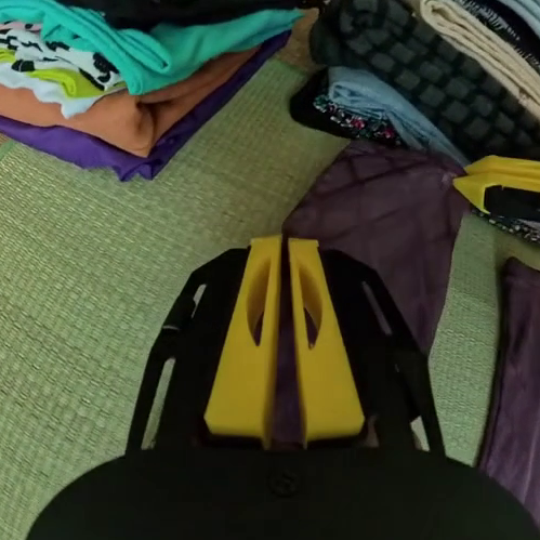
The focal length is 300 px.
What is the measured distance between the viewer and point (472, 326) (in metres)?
0.245

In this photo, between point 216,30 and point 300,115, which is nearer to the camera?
point 216,30

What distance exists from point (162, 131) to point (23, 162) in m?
0.141

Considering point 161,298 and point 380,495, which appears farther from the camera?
point 161,298

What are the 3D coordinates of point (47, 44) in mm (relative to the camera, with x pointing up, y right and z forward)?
(137, -144, 128)

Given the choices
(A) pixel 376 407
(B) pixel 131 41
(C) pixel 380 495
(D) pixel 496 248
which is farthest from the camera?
(D) pixel 496 248

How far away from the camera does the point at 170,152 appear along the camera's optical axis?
243 mm

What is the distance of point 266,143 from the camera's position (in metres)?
0.284

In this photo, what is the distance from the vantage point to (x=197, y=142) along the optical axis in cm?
26.6

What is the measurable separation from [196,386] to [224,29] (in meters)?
0.234

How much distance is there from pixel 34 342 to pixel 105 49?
0.187 m

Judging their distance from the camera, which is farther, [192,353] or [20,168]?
[20,168]

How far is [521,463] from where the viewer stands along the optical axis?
191mm

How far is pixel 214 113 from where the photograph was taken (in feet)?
0.921

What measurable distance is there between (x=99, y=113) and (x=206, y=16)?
0.099 meters

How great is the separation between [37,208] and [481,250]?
0.430m

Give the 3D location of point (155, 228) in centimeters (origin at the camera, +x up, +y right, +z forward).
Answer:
(3.0, -8.8, 22.2)

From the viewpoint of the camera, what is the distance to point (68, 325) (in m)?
0.178

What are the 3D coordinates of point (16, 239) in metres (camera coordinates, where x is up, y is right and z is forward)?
(0.020, -0.196, 0.188)

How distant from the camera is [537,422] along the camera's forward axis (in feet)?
0.685

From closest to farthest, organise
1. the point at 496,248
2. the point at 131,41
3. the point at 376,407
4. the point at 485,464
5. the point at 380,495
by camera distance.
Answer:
the point at 380,495
the point at 376,407
the point at 131,41
the point at 485,464
the point at 496,248

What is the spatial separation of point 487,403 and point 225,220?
0.282m

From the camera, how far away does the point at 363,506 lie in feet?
0.143
